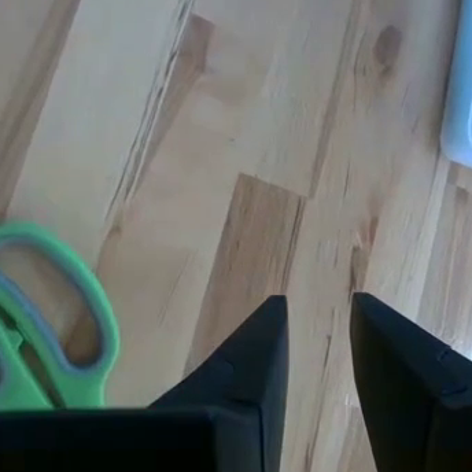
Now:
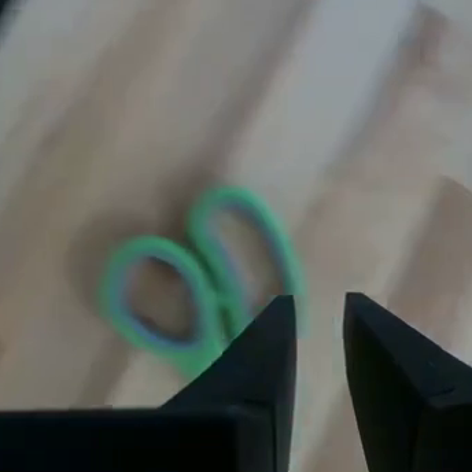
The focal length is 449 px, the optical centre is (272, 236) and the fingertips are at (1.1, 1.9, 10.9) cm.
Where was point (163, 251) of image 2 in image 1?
out of view
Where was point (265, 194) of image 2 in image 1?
[55, 224]
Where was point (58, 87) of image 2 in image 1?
out of view
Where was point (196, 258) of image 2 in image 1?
out of view
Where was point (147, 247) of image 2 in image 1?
out of view
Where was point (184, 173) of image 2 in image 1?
out of view
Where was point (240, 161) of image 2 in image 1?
[19, 193]
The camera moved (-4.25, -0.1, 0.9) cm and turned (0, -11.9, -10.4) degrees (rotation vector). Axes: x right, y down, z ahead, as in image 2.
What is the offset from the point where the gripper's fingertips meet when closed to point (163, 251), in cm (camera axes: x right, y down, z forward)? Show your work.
Match in image 1: out of view, so can't triangulate
Depth by eye ≈ 16.3 cm
Right of the camera = (x - centre x) × depth / focal length = (163 - 272) × 16.3 / 449 = -4.0 cm
Down from the camera = (y - centre y) × depth / focal length = (251 - 236) × 16.3 / 449 = 0.5 cm
Offset = (right, down, depth) - fingertips = (-4.0, 0.5, 16.3) - (1.1, 1.9, 10.9) = (-5.1, -1.4, 5.4) cm
Between the fingers? no
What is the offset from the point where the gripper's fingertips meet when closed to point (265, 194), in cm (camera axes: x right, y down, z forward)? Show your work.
Match in image 1: (55, 224)
Lens distortion: small
Corrected for the turn = (55, 224) rotated by (0, 11.9, 10.4) degrees = (166, 197)
Disparity in x = 166 - 265 = -99 px
Pixels from centre = 166 - 272 = -106 px
Depth = (focal length × move right - pixels from centre × move ahead) / disparity = (449 × (-4.25) - (-106) × 0.9) / (-99) = (-1908.25 - (-95.4)) / (-99) = -1812.85 / (-99) = 18.3 cm
Right of the camera = (x - centre x) × depth / focal length = (265 - 272) × 18.3 / 449 = -0.3 cm
Down from the camera = (y - centre y) × depth / focal length = (194 - 236) × 18.3 / 449 = -1.7 cm
Offset = (right, down, depth) - fingertips = (-0.3, -1.7, 18.3) - (1.1, 1.9, 10.9) = (-1.4, -3.6, 7.4) cm
Between the fingers? no
